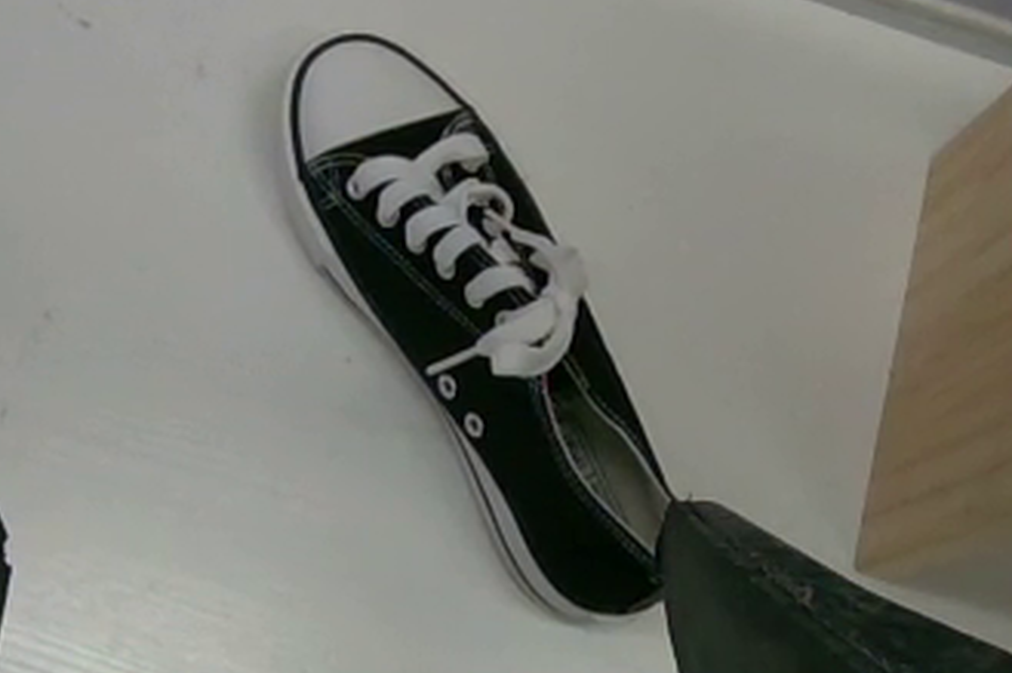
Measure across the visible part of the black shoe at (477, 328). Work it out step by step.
True span ≈ 7.3 cm
Edges: (412, 371), (580, 263)
Span in pixels = √((580 − 412)² + (371 − 263)²) = 200 px
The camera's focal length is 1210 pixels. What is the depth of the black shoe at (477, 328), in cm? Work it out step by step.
Depth = focal length × true span / span in pixels = 1210 × 7.3 / 200 = 44.2 cm
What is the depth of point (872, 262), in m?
0.518
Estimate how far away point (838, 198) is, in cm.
52.6
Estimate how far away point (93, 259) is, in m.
0.476
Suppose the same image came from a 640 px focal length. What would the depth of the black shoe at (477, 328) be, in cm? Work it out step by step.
Depth = focal length × true span / span in pixels = 640 × 7.3 / 200 = 23.4 cm
